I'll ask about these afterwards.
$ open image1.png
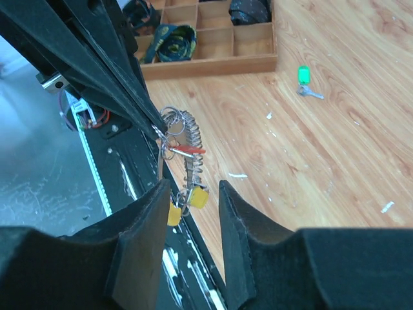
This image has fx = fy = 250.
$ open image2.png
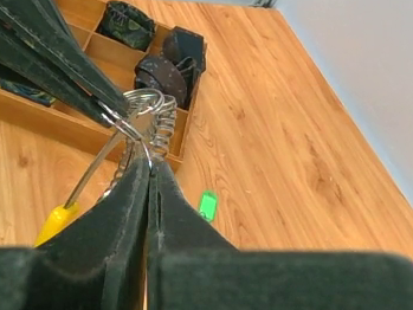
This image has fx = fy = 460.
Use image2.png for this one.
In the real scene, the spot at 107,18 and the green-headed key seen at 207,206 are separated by 310 mm, point to point.
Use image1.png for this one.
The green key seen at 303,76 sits 515 mm from the camera.
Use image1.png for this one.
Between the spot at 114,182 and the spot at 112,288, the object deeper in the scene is the spot at 114,182.
